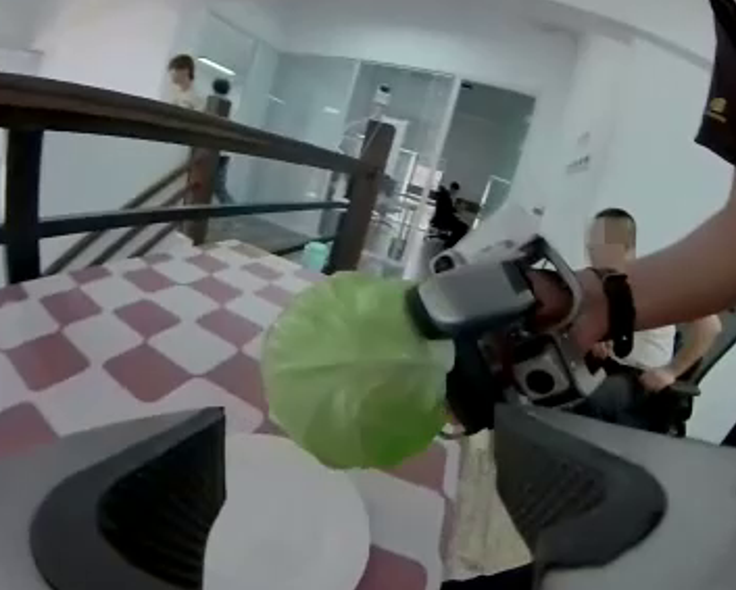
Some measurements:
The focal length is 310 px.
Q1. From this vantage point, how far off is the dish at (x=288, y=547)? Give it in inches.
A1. 7.4

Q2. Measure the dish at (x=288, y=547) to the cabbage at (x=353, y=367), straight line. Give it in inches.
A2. 7.0

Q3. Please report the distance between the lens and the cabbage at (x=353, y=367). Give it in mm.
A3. 108

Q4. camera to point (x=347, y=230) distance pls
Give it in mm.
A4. 1865

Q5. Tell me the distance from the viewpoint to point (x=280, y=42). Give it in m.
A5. 3.329

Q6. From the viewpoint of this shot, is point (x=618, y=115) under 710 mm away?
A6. no

